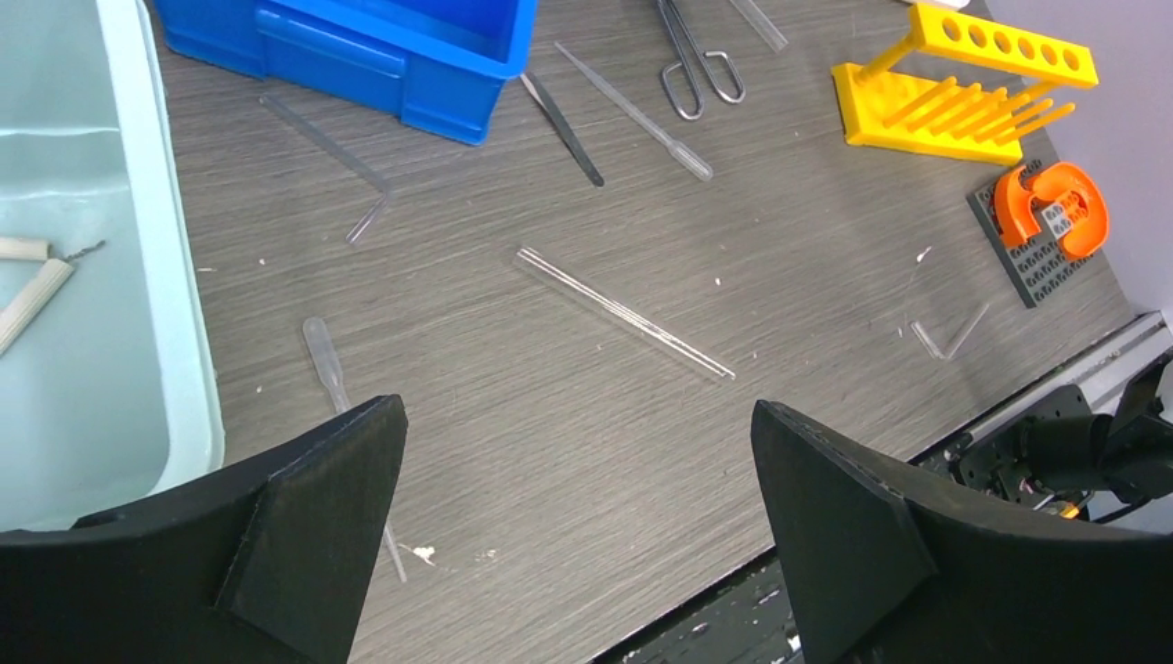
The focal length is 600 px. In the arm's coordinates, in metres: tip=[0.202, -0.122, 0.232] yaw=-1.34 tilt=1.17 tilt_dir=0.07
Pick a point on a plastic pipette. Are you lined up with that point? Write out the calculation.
Plastic pipette: pixel (325, 353)
Going straight down, the gripper lands at: (442, 459)
Gap right in the picture ≈ -0.070 m
Gap up in the picture ≈ 0.056 m
Picture right, in the arm's axes = (cos(yaw), sin(yaw)) = (cos(-1.34), sin(-1.34)) = (0.229, -0.973)
Picture up, in the arm's axes = (-sin(yaw), cos(yaw)) = (0.973, 0.229)
Move = gap right * picture right + gap up * picture up = -0.070 * (0.229, -0.973) + 0.056 * (0.973, 0.229) = (0.038, 0.081) m
Goal = tip + move = (0.202, -0.122) + (0.038, 0.081) = (0.240, -0.041) m
Length of the move = sqrt(0.038^2 + 0.081^2) = 0.089 m
Lined up (within 0.02 m)? 0.089 >= 0.02, so no
